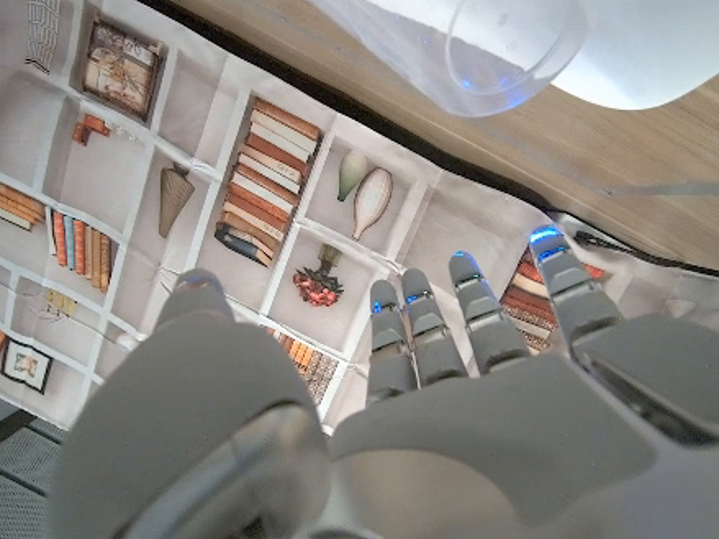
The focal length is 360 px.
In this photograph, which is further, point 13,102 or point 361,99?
point 13,102

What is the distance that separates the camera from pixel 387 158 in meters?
0.657

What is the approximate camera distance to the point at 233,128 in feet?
2.165

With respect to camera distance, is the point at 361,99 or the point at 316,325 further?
the point at 316,325

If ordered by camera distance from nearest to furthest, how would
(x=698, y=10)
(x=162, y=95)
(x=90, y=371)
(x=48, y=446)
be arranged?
1. (x=698, y=10)
2. (x=162, y=95)
3. (x=90, y=371)
4. (x=48, y=446)

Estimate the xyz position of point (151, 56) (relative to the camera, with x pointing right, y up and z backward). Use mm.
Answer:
(-375, 351, -659)

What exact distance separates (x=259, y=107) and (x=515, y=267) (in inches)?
20.43

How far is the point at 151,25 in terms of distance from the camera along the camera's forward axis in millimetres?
645

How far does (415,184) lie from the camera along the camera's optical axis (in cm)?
66.4

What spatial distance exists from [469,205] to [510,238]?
0.282 feet

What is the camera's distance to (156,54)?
25.88 inches

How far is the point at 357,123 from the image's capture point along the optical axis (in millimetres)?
638

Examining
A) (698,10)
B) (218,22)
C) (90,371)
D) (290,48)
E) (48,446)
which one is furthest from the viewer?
(48,446)

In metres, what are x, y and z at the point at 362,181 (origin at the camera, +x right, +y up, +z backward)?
(0.005, 0.145, -0.663)

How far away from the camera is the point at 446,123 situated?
49.4 cm

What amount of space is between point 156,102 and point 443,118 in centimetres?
53.3

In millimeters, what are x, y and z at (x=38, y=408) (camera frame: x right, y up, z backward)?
(-739, -295, -797)

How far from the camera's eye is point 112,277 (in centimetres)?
74.0

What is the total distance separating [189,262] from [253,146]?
0.245 metres

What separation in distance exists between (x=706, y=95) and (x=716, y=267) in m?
0.434

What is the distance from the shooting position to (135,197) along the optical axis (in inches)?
28.02

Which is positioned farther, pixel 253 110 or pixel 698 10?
pixel 253 110

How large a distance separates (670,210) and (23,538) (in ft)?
6.016
